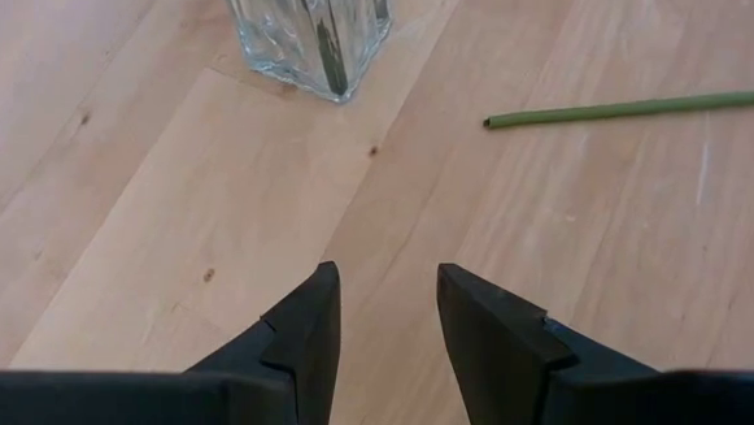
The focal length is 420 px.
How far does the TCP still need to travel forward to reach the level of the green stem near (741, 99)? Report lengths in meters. 0.069 meters
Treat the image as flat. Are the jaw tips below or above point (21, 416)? above
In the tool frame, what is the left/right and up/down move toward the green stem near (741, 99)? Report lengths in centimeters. right by 14.0 centimeters, up by 4.3 centimeters
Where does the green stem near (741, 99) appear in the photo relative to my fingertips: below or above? above
